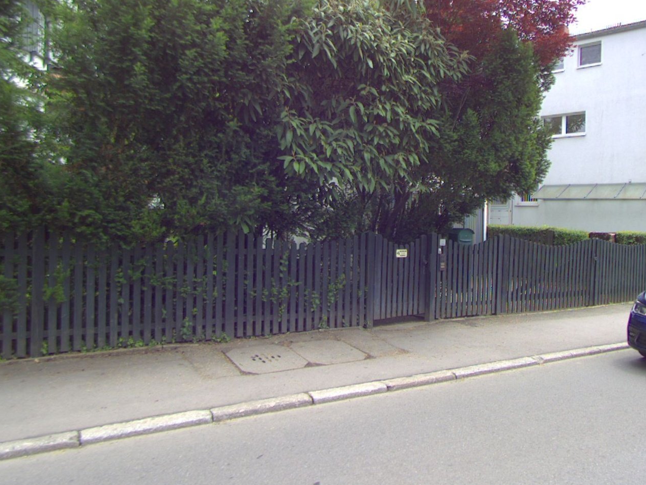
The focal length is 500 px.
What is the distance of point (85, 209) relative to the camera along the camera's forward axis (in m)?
5.17

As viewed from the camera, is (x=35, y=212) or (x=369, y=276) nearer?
(x=35, y=212)

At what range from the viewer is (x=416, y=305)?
7.90 m

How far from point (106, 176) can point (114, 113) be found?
0.62 meters

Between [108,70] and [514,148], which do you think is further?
[514,148]

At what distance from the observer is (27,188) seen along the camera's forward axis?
197 inches

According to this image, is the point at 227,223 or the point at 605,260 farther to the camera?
the point at 605,260

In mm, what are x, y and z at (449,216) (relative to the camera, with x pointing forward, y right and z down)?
(8846, 2234, -447)

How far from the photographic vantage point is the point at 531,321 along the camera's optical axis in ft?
25.4

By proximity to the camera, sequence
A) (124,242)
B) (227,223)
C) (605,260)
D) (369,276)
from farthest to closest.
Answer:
1. (605,260)
2. (369,276)
3. (227,223)
4. (124,242)

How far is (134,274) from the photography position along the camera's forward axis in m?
5.72

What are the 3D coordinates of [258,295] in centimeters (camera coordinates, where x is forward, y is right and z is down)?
(649, -83, 65)

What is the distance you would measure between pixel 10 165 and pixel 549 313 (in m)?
7.84

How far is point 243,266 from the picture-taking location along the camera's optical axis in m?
6.35

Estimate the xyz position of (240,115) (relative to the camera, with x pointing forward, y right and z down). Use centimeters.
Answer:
(570, -94, -140)

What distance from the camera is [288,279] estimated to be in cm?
662

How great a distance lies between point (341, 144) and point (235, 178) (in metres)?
1.37

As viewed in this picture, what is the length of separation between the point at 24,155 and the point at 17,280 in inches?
50.4

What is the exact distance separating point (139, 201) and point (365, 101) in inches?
123

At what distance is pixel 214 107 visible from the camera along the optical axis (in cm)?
546

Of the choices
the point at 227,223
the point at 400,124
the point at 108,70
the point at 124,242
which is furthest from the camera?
the point at 400,124

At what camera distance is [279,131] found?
580cm

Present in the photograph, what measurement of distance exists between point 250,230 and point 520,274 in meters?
5.02
